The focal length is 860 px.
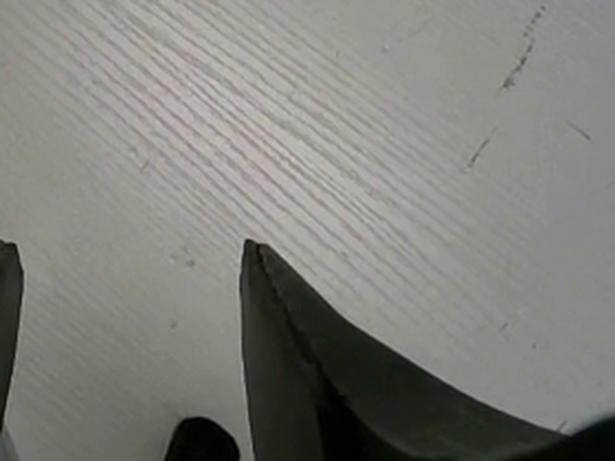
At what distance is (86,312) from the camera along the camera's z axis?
317 millimetres

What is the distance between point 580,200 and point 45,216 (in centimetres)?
20.0

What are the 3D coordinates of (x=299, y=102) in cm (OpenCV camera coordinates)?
(-0.3, -4.9, 32.9)

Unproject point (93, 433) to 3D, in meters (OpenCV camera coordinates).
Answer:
(-0.079, 0.075, 0.314)

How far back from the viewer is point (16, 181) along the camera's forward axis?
1.042 ft

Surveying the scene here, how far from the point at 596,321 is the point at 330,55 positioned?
0.448 feet

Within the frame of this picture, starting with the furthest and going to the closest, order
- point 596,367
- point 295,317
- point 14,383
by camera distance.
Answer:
point 596,367 → point 14,383 → point 295,317

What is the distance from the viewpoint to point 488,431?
0.079 m

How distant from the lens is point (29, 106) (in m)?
0.320

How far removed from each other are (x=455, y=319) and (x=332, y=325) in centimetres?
22.7

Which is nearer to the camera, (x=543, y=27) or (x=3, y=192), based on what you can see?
(x=3, y=192)

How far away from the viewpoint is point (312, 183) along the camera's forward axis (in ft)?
1.075

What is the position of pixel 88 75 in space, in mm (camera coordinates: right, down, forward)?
(-84, -60, 323)

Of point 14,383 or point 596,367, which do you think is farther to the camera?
point 596,367

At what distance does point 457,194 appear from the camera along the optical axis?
1.090ft

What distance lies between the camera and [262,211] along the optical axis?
325 millimetres

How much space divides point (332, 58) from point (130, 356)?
13.6 cm

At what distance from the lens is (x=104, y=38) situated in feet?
1.063

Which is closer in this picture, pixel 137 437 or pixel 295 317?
pixel 295 317

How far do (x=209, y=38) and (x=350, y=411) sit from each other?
0.265 m

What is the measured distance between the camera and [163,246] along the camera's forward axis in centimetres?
32.1

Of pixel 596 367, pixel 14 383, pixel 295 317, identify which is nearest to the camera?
pixel 295 317

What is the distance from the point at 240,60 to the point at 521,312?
0.139 m
